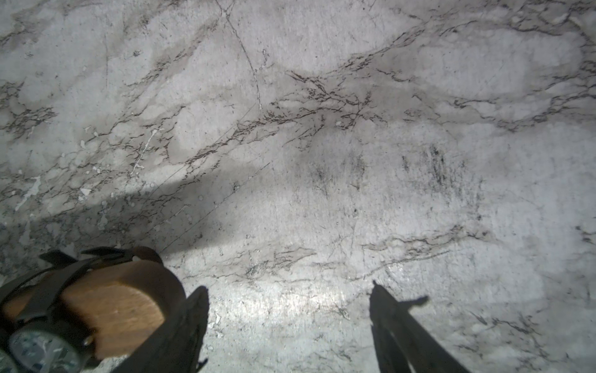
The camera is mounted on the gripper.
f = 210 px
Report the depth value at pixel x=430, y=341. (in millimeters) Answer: 64 mm
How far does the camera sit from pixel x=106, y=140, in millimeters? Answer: 220 mm
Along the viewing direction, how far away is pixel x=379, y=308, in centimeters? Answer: 8.7 cm
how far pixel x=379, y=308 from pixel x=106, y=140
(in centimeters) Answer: 28.2 cm
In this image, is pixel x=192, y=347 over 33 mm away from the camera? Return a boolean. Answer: true
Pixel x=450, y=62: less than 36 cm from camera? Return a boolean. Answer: true
